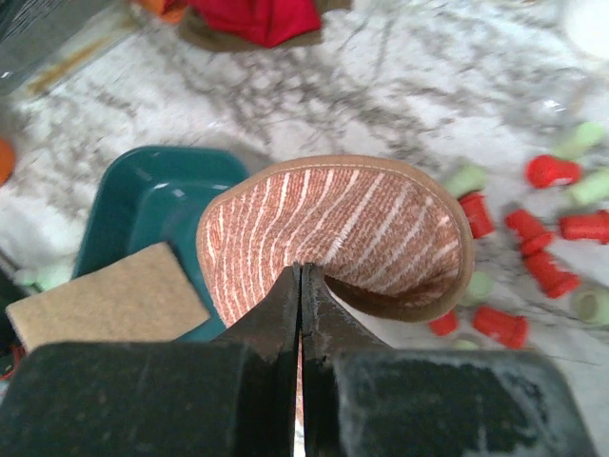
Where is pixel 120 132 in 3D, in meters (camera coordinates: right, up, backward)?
(-0.243, 0.128, -0.485)

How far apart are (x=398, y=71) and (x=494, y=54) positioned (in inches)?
4.82

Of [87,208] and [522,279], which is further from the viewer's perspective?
[87,208]

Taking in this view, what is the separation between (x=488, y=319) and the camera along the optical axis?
13.84 inches

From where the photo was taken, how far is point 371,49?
485 mm

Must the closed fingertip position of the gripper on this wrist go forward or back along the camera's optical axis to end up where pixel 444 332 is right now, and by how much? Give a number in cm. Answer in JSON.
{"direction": "forward", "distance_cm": 20.6}

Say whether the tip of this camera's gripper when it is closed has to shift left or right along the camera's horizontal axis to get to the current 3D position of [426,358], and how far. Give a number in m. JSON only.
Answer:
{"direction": "right", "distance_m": 0.016}

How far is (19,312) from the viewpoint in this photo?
33.6cm

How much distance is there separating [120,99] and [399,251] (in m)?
0.497

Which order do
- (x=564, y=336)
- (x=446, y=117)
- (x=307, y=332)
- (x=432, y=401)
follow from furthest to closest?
1. (x=446, y=117)
2. (x=564, y=336)
3. (x=307, y=332)
4. (x=432, y=401)

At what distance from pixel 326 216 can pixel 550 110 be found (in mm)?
429

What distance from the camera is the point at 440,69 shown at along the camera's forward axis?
0.466 m

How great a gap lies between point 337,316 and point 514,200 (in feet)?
1.277

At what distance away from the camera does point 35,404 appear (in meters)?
0.030

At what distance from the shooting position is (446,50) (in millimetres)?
474

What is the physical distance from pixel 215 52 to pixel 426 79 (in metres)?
0.281

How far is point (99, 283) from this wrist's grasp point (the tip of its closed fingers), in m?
0.302

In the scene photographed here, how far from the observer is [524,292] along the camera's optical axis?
37.8 cm

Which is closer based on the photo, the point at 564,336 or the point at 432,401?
the point at 432,401

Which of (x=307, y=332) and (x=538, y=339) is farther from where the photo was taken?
(x=538, y=339)

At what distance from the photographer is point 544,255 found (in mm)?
365

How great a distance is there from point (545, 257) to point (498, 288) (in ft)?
0.175

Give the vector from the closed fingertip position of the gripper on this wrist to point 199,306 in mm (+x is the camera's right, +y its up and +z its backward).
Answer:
(-107, -61, -242)

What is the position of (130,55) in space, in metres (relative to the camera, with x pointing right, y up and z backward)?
(-0.248, 0.247, -0.522)

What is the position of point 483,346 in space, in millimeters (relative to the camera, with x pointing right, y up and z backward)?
(175, -114, -366)

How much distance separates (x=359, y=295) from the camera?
5.82 inches

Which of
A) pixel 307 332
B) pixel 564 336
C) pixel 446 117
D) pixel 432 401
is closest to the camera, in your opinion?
pixel 432 401
